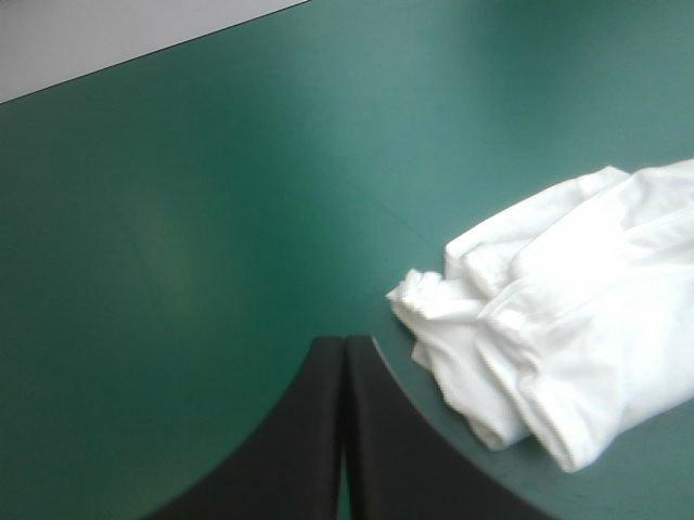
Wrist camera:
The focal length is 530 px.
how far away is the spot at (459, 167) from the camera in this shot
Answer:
Around 459 mm
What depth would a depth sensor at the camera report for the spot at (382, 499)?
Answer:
Around 62 mm
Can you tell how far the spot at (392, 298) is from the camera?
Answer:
Around 413 mm
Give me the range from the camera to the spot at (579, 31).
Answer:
Around 492 mm
